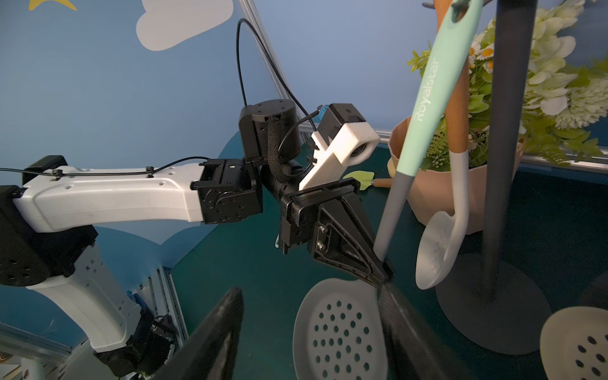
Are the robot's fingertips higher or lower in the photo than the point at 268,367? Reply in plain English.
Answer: The robot's fingertips are higher in the photo.
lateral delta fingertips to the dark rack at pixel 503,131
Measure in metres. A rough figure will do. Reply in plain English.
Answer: The lateral offset of the dark rack at pixel 503,131 from the gripper fingertips is 0.17m to the right.
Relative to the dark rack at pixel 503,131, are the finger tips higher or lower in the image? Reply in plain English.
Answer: In the image, the finger tips appear lower than the dark rack at pixel 503,131.
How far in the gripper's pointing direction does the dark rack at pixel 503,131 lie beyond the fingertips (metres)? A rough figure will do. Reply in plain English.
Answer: Looking down the gripper's axis, the fingertips are behind the dark rack at pixel 503,131 by 0.12m.
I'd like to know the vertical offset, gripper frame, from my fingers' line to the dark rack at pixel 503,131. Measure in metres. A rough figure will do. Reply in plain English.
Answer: For the arm to point straight at the dark rack at pixel 503,131, its up/down shift in the gripper's own frame is 0.04m up.
